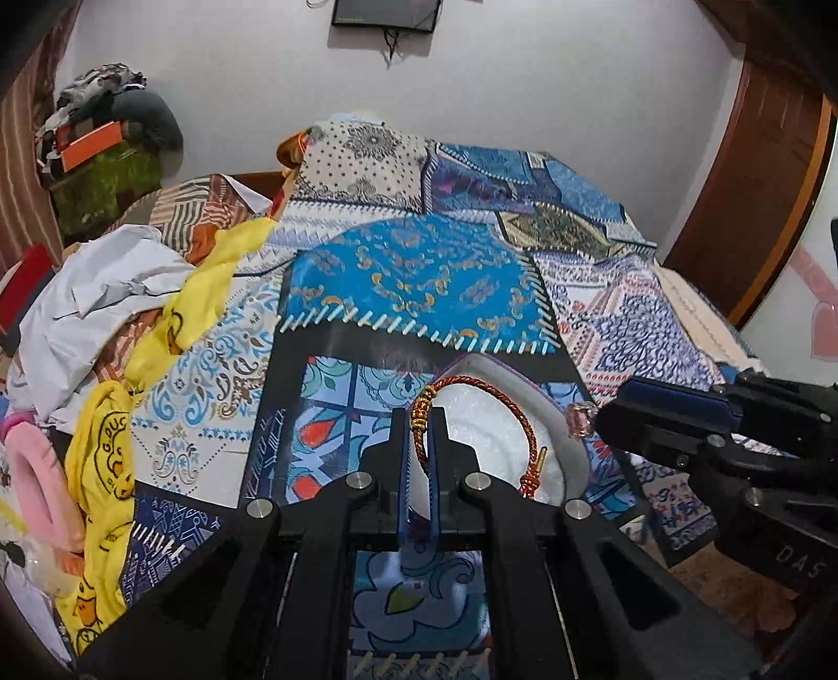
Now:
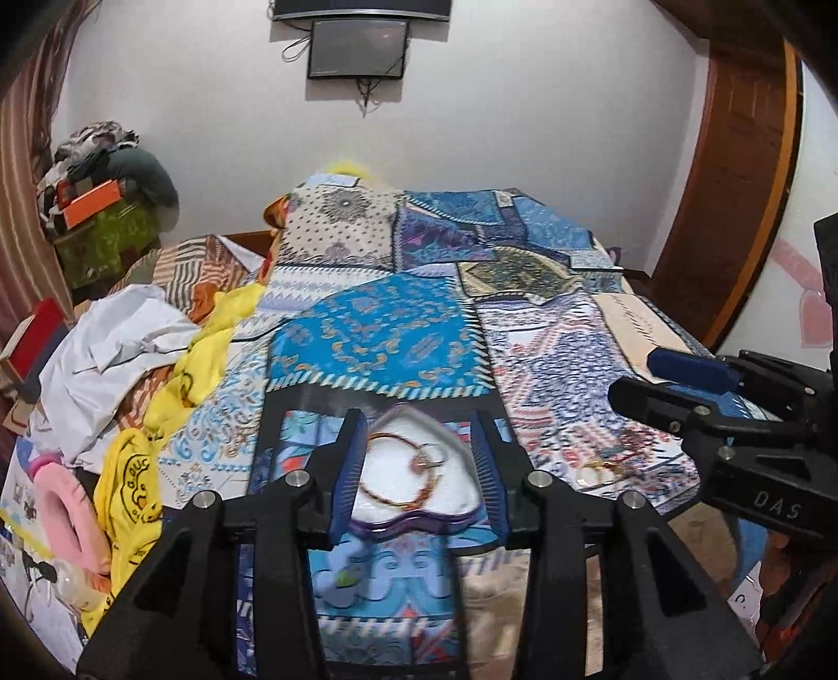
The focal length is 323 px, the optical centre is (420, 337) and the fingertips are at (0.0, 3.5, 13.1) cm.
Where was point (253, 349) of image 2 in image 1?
[262, 282]
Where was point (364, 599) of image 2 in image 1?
[428, 627]
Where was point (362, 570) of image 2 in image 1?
[423, 587]
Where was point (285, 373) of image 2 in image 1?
[307, 308]
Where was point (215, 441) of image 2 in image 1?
[205, 396]
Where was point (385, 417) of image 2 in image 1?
[451, 371]
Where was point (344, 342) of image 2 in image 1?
[384, 275]
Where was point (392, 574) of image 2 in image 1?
[466, 589]
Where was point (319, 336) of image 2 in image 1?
[353, 264]
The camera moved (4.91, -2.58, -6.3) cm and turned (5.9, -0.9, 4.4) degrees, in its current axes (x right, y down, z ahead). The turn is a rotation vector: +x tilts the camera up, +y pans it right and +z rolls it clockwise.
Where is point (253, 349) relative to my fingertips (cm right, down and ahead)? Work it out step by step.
Match in image 1: (262, 282)
Lens distortion: too large to triangulate
Depth ≈ 29.9 cm
Right of the camera ≈ -17.1 cm
Down from the camera ≈ 1.3 cm
From the fingertips = (right, down, depth) - fingertips = (-17.1, 1.3, 29.9) - (0.0, 3.5, 13.1) = (-17.1, -2.2, 16.8) cm
Between the fingers? no
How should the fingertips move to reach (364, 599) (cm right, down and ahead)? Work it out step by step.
Match in image 1: (428, 627)
Lens distortion: too large to triangulate
Depth ≈ 14.6 cm
Right of the camera ≈ -3.4 cm
Down from the camera ≈ 16.1 cm
From the fingertips = (right, down, depth) - fingertips = (-3.4, 16.1, 14.6) - (0.0, 3.5, 13.1) = (-3.4, 12.6, 1.5) cm
Between the fingers? no
